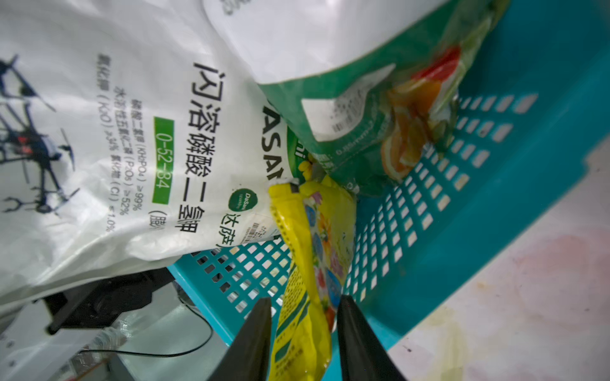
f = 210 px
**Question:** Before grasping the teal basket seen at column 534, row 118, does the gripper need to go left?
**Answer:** no

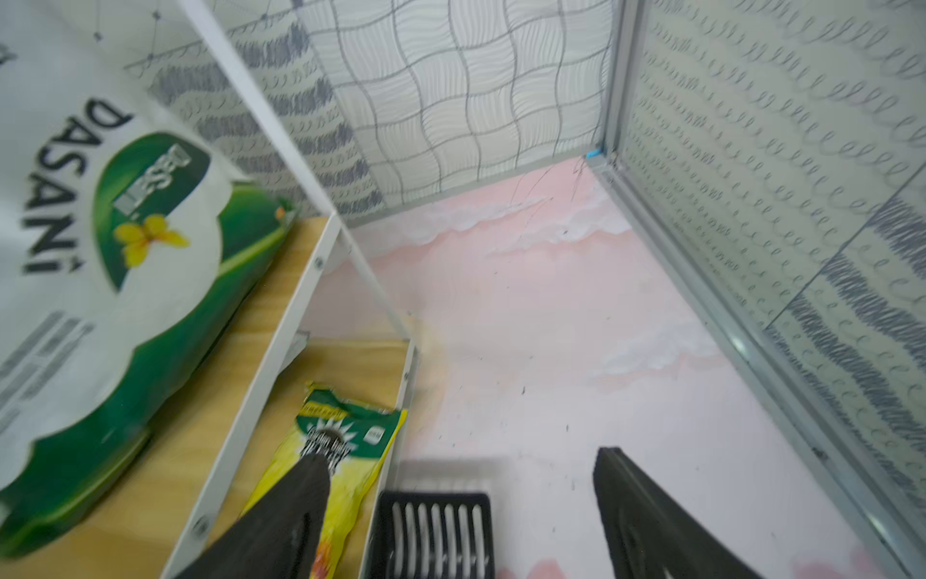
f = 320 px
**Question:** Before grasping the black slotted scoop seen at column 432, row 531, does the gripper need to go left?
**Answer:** yes

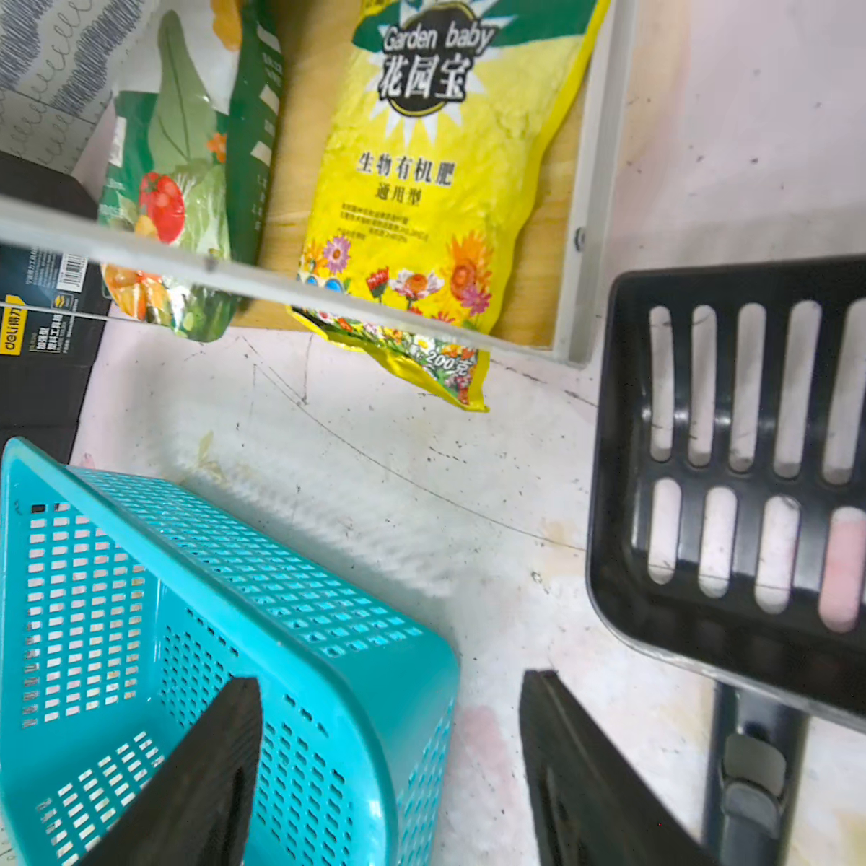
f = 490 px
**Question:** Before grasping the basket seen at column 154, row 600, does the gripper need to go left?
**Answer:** yes

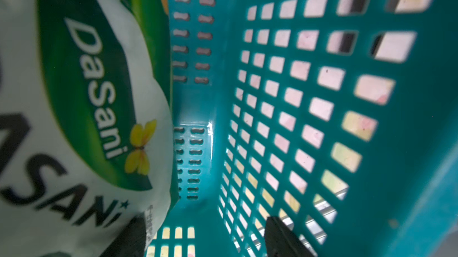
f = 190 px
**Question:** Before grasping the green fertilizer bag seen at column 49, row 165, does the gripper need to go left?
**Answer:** yes

